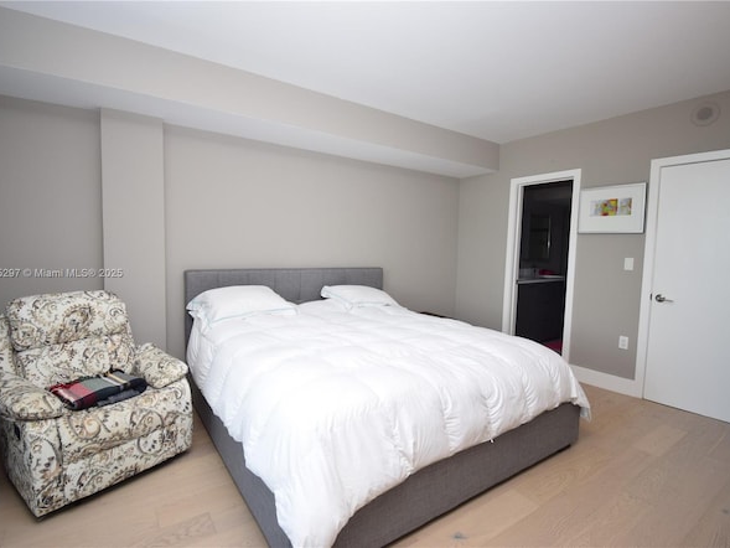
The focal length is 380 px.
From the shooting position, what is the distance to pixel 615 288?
11.4 feet

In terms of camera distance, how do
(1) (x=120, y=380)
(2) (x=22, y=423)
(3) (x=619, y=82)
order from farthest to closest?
(3) (x=619, y=82) → (1) (x=120, y=380) → (2) (x=22, y=423)

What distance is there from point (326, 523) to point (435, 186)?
4006mm

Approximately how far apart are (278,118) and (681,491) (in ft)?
11.0

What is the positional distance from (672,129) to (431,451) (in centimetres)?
328

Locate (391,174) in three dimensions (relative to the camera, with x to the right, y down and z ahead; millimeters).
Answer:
(287, -1115, 4262)

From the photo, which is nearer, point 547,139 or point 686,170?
point 686,170

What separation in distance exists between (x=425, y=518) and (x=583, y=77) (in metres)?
2.94

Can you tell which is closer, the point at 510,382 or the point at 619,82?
the point at 510,382

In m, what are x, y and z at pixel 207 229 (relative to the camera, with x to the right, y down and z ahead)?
(-1.31, -0.36, 3.14)

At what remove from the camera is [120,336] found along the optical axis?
7.80ft

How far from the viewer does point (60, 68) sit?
209 cm

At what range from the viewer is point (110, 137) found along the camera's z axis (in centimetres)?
257

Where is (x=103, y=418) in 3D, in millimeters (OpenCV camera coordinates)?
(-1248, 688, 1802)

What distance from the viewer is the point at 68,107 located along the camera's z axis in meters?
2.54

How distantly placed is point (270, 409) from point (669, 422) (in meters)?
3.03

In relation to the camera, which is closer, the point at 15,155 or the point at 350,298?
the point at 15,155

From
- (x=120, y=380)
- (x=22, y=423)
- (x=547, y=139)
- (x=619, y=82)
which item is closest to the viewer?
(x=22, y=423)

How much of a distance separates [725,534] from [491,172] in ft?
11.8

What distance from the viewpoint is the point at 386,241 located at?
4292 millimetres

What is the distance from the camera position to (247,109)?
2.69m

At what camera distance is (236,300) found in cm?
282

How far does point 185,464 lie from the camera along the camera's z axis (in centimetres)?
214
